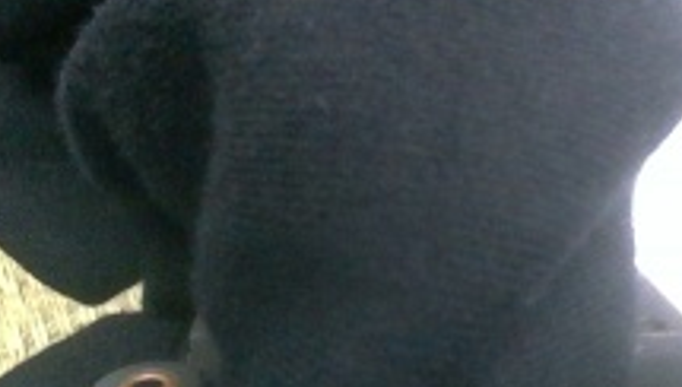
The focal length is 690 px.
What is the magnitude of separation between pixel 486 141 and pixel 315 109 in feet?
0.047

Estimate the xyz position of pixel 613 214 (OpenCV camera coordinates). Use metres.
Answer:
(0.025, 0.002, 0.063)

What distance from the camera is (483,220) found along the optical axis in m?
0.057

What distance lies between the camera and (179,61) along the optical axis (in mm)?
63

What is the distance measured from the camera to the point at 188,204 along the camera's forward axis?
70 millimetres

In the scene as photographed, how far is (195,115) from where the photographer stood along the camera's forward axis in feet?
0.212

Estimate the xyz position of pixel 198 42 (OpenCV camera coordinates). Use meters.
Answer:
(-0.012, -0.013, 0.061)

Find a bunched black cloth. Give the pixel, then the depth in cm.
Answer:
[375, 217], 5.8 cm

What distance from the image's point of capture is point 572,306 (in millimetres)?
61

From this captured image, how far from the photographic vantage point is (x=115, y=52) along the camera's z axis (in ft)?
0.210

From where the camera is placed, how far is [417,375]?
0.057 meters

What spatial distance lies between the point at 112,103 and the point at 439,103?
3.1 cm

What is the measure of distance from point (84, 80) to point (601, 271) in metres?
0.052

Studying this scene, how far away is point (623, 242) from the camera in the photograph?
65 mm
